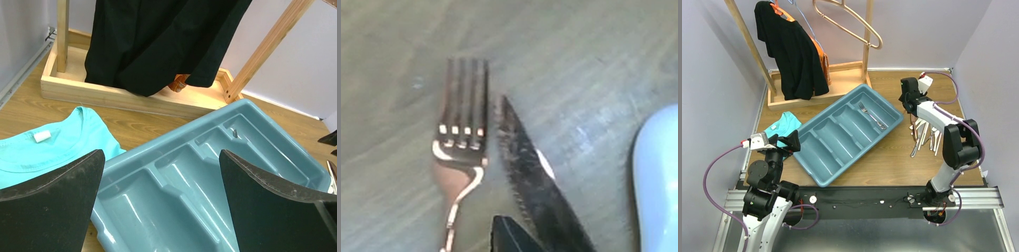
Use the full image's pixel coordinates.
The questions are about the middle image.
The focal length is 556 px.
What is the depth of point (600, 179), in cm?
24.0
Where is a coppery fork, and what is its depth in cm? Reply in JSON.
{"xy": [457, 158], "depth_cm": 25.0}
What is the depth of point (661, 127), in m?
0.22
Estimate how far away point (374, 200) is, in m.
0.26
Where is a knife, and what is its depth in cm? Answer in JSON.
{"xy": [541, 196], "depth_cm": 24.2}
